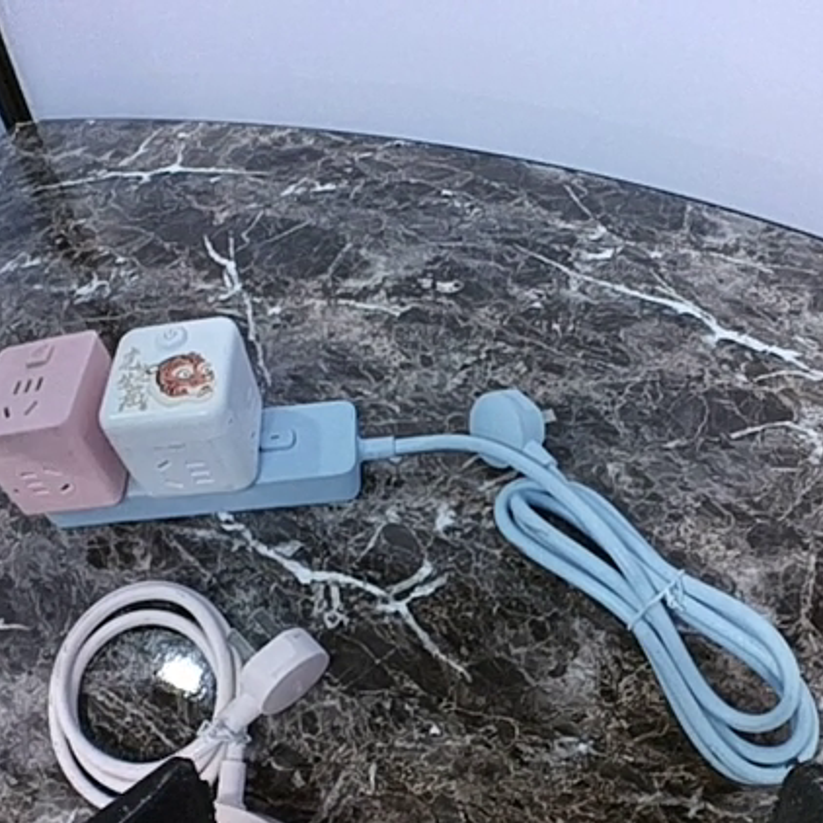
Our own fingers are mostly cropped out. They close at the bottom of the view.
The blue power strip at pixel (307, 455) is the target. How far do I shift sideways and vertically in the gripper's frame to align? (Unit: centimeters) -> 8.6cm left and 3.6cm down
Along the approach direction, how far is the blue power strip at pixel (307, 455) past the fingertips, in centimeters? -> 21.1cm
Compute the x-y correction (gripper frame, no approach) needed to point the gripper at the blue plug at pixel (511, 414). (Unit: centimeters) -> 0.8cm right and 2.2cm down
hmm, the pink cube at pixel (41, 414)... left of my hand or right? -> Left
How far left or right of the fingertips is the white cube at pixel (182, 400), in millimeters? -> 122mm left
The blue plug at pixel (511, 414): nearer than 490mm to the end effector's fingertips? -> Yes
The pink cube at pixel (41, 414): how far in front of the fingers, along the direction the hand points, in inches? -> 6.3in
